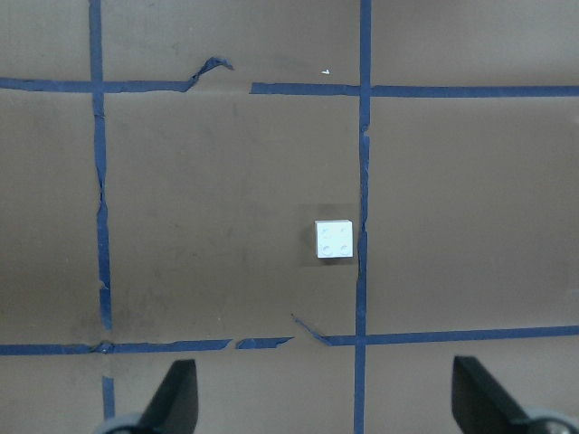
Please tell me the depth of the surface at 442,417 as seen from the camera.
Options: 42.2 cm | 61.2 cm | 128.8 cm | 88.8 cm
42.2 cm
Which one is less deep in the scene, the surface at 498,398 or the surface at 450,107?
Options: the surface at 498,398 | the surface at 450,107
the surface at 498,398
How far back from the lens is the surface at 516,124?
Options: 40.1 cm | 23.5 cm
40.1 cm
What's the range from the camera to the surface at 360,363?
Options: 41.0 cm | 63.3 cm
41.0 cm
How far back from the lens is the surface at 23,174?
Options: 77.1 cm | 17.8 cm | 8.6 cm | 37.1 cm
37.1 cm
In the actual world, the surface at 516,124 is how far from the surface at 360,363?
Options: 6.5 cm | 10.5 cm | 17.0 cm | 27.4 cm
27.4 cm
